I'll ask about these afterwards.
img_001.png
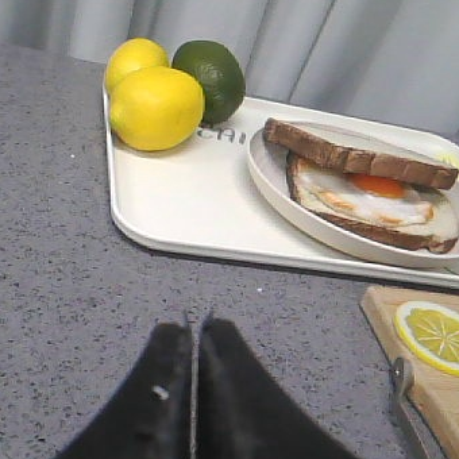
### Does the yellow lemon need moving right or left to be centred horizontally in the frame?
Right.

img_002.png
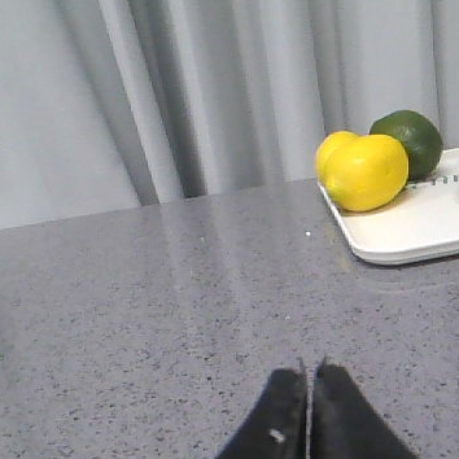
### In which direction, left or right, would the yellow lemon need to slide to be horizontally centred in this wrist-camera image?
Left.

